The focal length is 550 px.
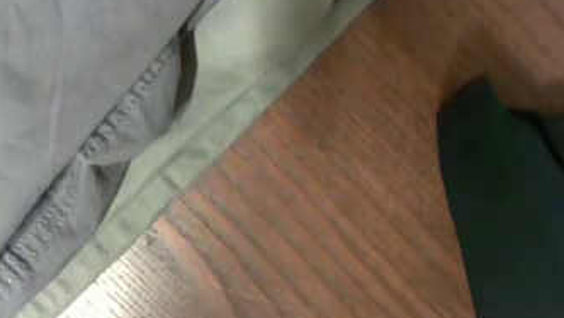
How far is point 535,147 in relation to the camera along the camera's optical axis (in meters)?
0.259

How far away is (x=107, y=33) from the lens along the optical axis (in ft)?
0.684

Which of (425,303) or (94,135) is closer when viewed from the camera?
(94,135)

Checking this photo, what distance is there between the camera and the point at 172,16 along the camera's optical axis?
210 millimetres

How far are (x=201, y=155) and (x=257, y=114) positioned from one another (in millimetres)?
30

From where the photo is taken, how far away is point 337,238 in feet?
0.838

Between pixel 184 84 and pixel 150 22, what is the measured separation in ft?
0.097

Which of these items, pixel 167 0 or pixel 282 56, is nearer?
pixel 167 0

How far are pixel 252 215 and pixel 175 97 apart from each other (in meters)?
0.064

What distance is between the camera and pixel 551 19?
0.255 metres

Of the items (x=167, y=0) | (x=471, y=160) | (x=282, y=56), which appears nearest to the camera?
(x=167, y=0)

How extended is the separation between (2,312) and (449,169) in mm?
210

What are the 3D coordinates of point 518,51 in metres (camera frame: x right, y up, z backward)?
(0.102, 0.047, -0.255)

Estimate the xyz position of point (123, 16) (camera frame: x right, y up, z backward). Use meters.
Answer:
(-0.062, 0.055, -0.208)

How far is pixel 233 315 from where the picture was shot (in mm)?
255

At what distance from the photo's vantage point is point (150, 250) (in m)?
0.249

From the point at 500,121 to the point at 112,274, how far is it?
0.188 metres

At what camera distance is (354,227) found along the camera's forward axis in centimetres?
25.6

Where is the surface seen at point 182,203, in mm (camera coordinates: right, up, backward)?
(-46, -20, -248)

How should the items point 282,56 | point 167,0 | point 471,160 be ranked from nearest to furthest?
point 167,0
point 282,56
point 471,160

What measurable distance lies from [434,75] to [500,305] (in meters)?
0.109

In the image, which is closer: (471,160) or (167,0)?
(167,0)

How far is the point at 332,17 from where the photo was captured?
24.0 centimetres
